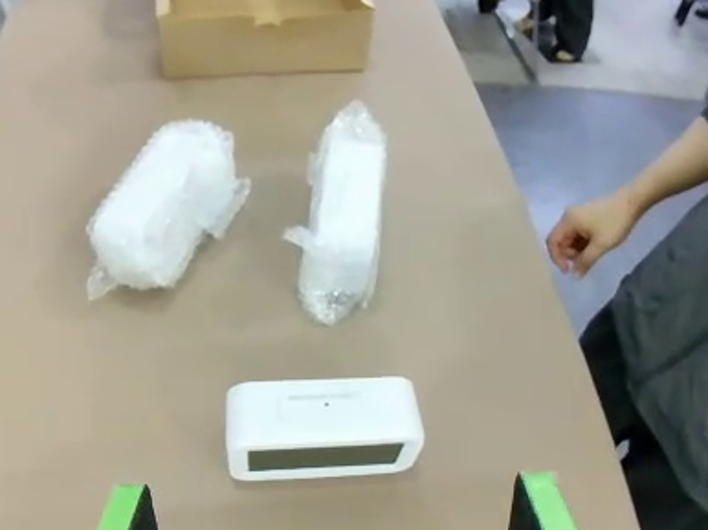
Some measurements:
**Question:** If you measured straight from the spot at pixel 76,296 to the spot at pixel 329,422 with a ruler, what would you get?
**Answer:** 26.6 cm

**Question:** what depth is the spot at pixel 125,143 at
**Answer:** 66.7 cm

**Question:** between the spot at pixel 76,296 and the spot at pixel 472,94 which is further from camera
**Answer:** The spot at pixel 472,94

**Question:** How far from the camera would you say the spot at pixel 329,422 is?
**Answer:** 43.7 cm

